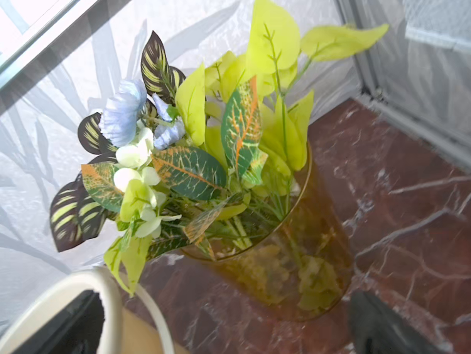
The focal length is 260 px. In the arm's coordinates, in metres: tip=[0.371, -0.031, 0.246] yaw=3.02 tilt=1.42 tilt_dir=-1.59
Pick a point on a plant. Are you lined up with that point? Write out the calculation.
Plant: pixel (202, 167)
Spot straight below the gripper: below the image
Gap right in the image ≈ -0.045 m
Gap up in the image ≈ 0.131 m
Image right, in the arm's axes = (cos(yaw), sin(yaw)) = (cos(3.02), sin(3.02)) = (-0.993, 0.121)
Image up, in the arm's axes = (-sin(yaw), cos(yaw)) = (-0.121, -0.993)
Move = gap right * image right + gap up * image up = -0.045 * (-0.993, 0.121) + 0.131 * (-0.121, -0.993) = (0.029, -0.136) m
Target = tip + move = (0.371, -0.031) + (0.029, -0.136) = (0.400, -0.167) m
Distance to move = sqrt(0.029^2 + (-0.136)^2) = 0.139 m
Lined up (within 0.02 m)? 0.139 >= 0.02, so no
